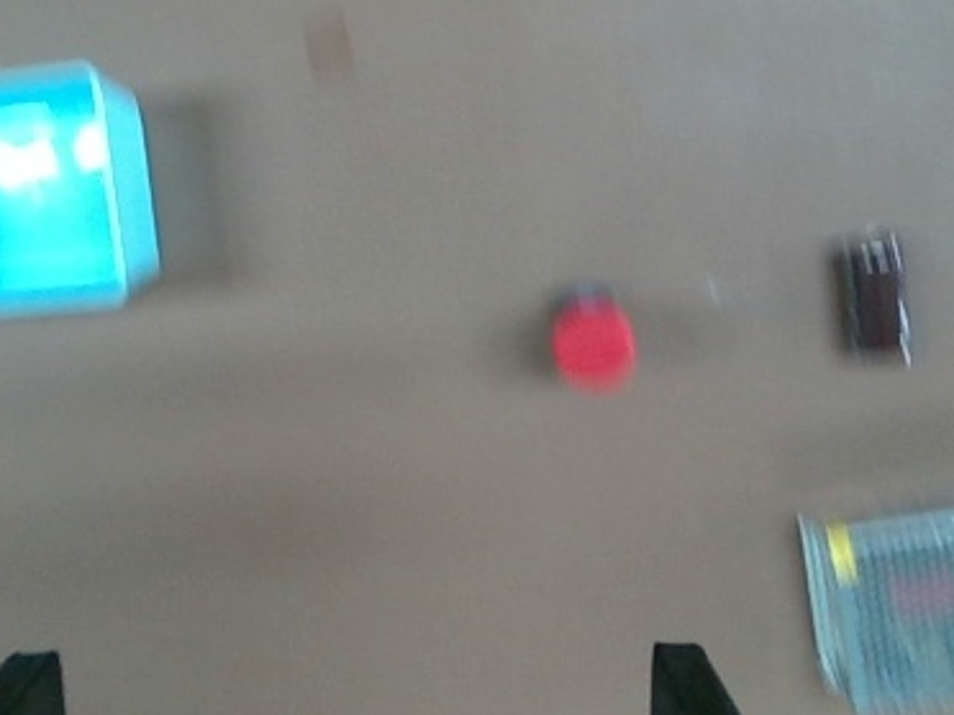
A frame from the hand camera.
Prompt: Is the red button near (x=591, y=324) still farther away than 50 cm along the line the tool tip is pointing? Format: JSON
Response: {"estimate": false}

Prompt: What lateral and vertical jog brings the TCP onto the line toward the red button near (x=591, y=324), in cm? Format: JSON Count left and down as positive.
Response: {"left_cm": -8.9, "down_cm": -2.1}

